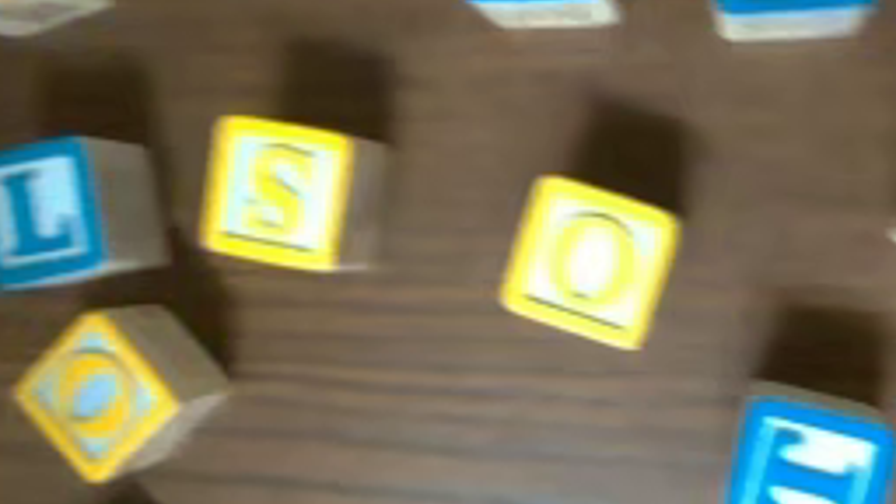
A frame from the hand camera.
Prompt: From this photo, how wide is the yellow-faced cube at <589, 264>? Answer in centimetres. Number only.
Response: 3.1

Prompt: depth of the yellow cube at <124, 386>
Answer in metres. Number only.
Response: 0.255

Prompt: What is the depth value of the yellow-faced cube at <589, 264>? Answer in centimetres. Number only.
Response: 23.6

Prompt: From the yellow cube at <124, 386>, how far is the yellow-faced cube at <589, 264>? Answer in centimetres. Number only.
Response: 10.9

